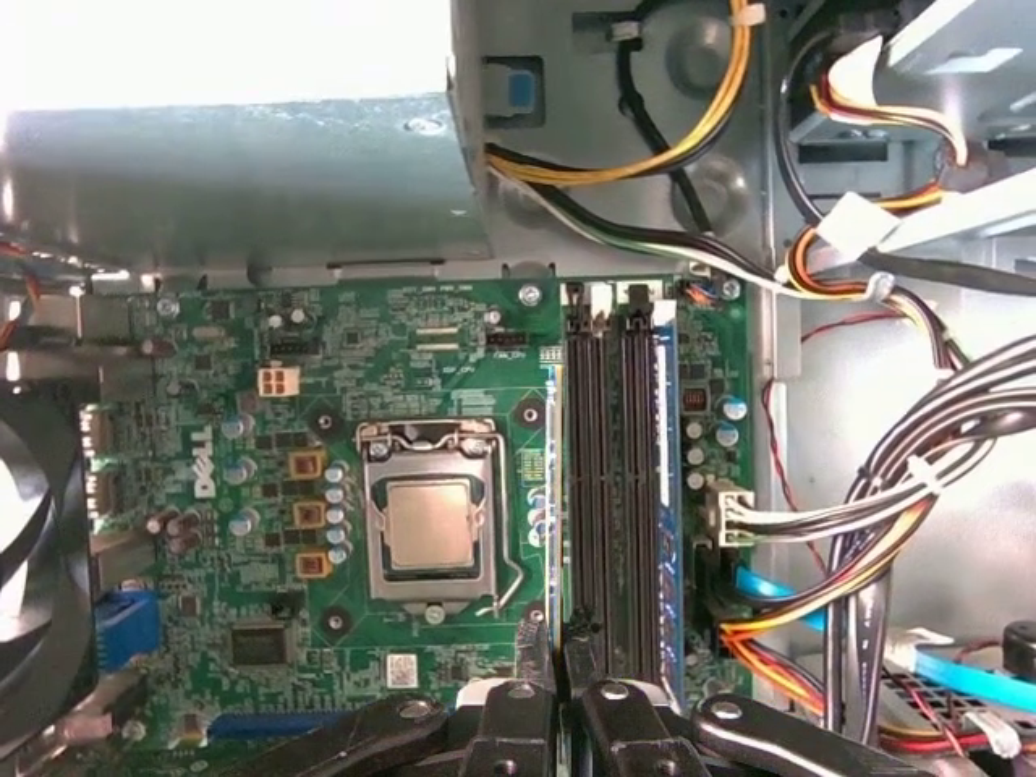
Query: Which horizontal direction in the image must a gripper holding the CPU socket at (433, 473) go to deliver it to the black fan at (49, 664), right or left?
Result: left
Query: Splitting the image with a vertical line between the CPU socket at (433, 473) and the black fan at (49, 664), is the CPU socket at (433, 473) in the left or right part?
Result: right
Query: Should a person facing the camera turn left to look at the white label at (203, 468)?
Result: no
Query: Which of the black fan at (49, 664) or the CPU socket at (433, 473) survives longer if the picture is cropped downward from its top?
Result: the black fan
